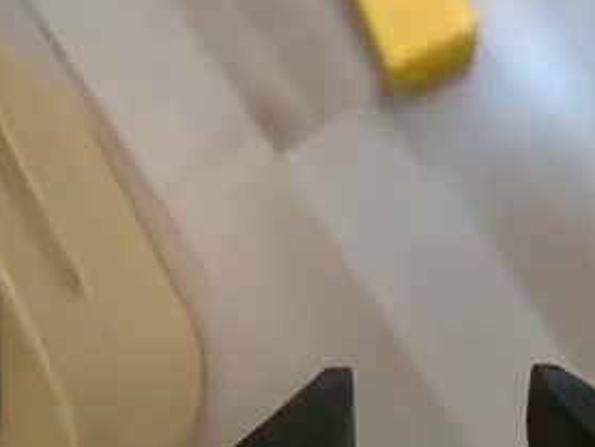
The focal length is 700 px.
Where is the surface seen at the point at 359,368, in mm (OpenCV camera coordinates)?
(22, 50, 238)

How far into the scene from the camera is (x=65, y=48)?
0.266 metres

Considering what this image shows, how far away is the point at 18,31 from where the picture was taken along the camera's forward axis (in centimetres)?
27.1

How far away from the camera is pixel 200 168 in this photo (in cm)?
25.3

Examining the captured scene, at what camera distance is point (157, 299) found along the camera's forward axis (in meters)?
0.234

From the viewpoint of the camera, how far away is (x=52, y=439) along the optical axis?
9.82 inches

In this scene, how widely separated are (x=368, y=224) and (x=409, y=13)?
7.0cm

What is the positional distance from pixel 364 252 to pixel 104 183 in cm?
9.1

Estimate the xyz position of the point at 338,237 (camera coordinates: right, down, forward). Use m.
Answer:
(0.015, 0.005, 0.241)

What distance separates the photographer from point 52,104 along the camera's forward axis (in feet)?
0.822

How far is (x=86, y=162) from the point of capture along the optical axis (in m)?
0.243

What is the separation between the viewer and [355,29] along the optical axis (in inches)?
9.52

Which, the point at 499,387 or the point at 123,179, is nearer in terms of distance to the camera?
the point at 499,387

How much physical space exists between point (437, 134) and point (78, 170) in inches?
4.62

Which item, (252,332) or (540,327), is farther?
(252,332)

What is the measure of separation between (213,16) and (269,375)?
127mm

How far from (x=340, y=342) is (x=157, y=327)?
6.2cm

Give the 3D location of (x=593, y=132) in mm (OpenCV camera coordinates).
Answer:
(97, -30, 223)

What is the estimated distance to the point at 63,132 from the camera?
9.51 inches

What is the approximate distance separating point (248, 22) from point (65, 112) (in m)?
0.070
